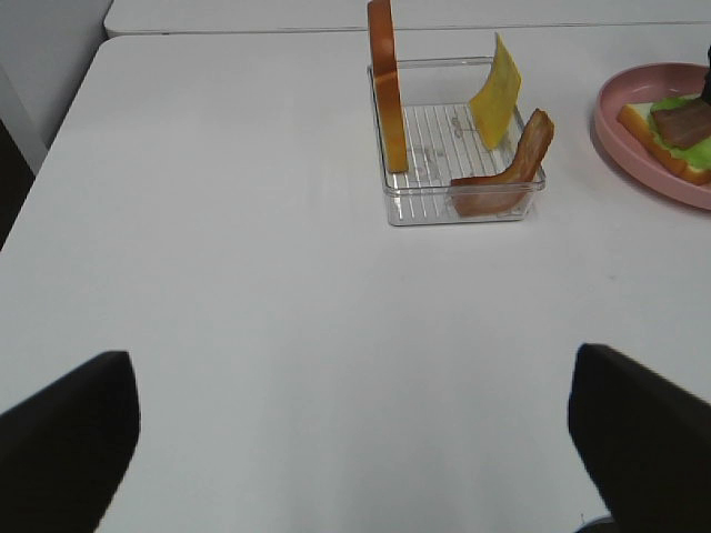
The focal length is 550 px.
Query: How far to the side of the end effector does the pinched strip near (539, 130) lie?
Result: right by 160 millimetres
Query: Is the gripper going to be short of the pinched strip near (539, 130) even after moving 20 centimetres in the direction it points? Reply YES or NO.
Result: YES
